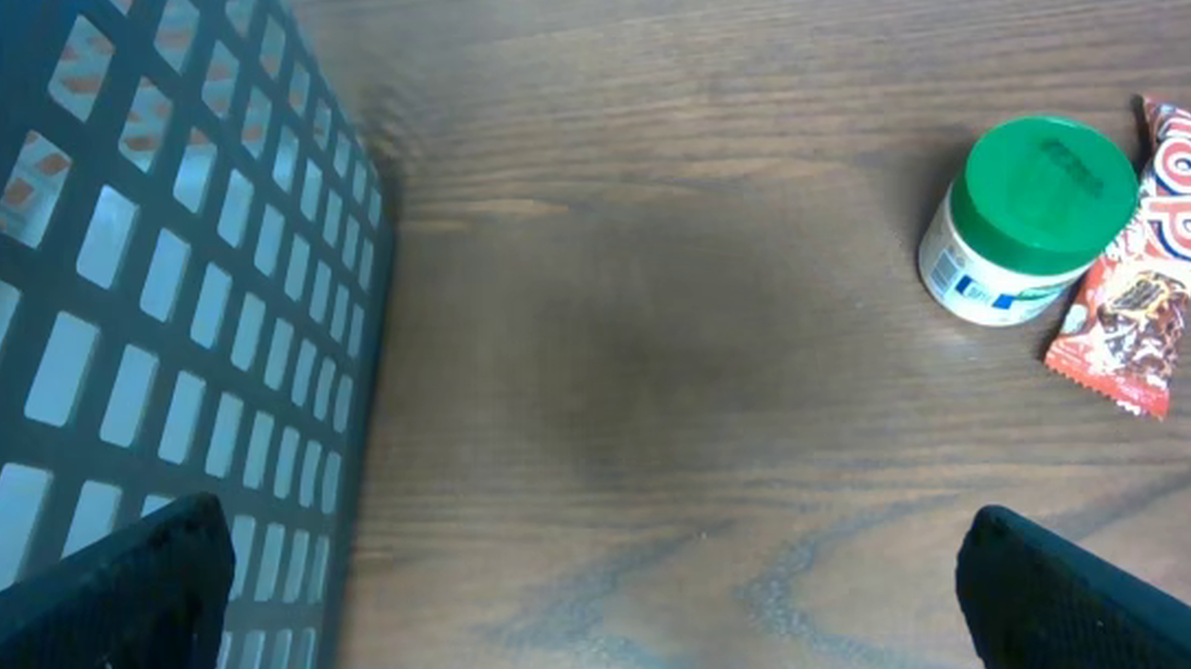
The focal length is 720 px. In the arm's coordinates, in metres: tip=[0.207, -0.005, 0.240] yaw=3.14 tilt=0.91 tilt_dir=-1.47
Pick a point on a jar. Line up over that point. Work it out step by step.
Jar: at (1038, 202)
Where the gripper would land: (680, 609)
Error right in the image ≈ 0.155 m
Error up in the image ≈ 0.148 m
Image right, in the arm's axes = (cos(yaw), sin(yaw)) = (cos(3.14), sin(3.14)) = (-1.000, 0.002)
Image up, in the arm's axes = (-sin(yaw), cos(yaw)) = (-0.002, -1.000)
Move = error right * image right + error up * image up = 0.155 * (-1.000, 0.002) + 0.148 * (-0.002, -1.000) = (-0.155, -0.148) m
New position = tip + move = (0.207, -0.005) + (-0.155, -0.148) = (0.052, -0.153) m
Length of the move = sqrt((-0.155)^2 + (-0.148)^2) = 0.214 m
Already lined up (within 0.02 m)? 0.214 >= 0.02, so no
